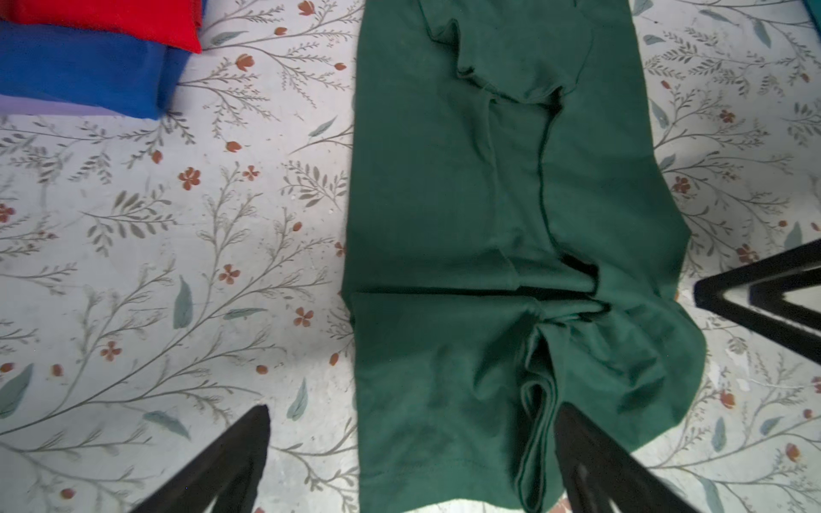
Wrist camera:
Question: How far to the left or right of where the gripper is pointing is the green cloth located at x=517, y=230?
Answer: 8.8 cm to the right.

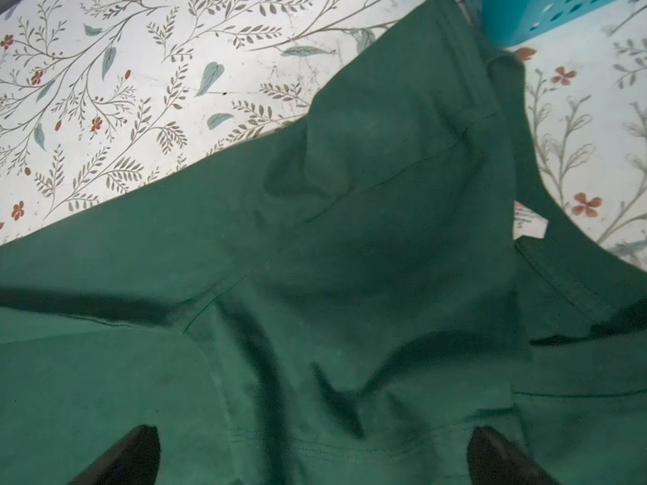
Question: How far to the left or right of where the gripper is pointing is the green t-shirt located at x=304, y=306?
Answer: 0.5 cm to the left.

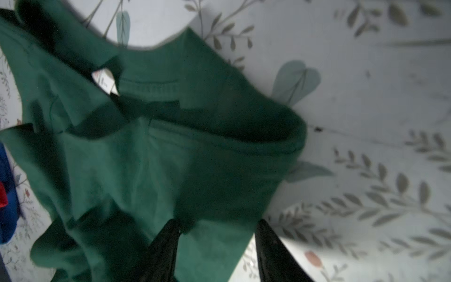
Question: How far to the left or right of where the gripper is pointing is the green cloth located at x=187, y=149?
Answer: 1.6 cm to the left.

